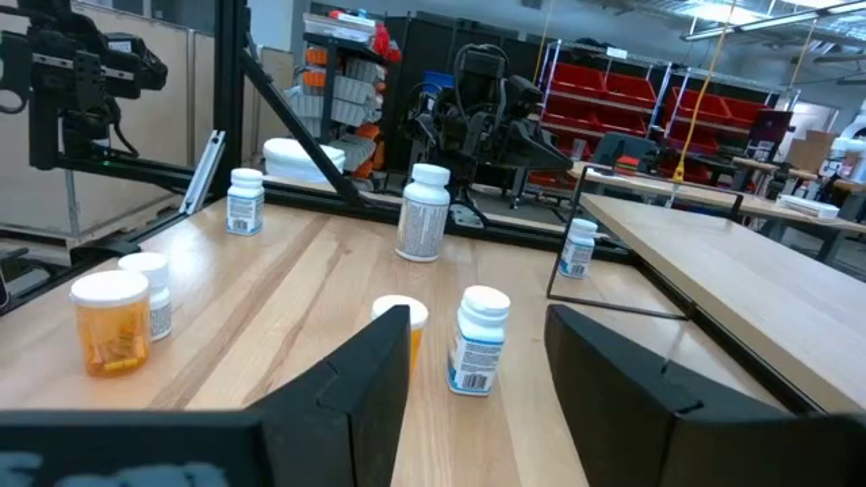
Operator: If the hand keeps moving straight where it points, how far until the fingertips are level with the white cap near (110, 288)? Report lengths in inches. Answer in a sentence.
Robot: Looking down the gripper's axis, the fingertips are behind the white cap near (110, 288) by 6.9 inches.
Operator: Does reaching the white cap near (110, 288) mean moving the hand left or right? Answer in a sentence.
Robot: Aligning the TCP with the white cap near (110, 288) requires a shift to the left.
